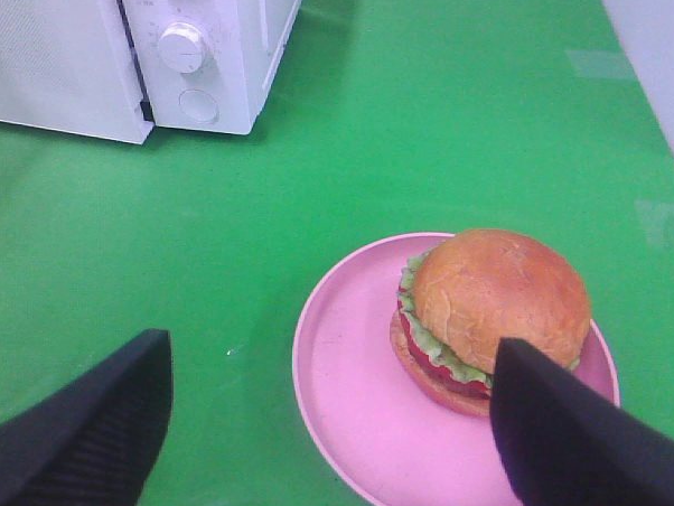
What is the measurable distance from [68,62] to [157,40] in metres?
0.088

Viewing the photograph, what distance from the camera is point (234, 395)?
14.94 inches

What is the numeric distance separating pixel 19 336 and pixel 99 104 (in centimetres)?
22.2

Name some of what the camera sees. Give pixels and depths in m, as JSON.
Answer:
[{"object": "pink plate", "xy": [349, 381], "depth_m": 0.383}, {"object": "burger", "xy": [494, 309], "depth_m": 0.315}]

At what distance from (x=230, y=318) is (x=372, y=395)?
0.118 meters

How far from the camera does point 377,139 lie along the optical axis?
1.775 ft

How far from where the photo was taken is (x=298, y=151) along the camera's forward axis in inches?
20.78

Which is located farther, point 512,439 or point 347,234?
point 347,234

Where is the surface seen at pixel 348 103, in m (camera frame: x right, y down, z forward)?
(0.012, -0.155, 0.574)

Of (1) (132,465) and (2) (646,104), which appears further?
(2) (646,104)

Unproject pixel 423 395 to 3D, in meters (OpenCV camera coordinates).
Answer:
(0.058, 0.095, 0.378)

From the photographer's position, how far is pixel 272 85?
1.934 feet

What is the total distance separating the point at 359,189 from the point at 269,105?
0.487ft

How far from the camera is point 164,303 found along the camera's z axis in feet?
1.387

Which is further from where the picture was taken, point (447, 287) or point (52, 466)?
point (447, 287)

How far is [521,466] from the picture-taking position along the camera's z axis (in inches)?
4.19

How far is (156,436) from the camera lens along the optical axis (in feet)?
0.358

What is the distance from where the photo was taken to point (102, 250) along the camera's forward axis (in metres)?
0.452
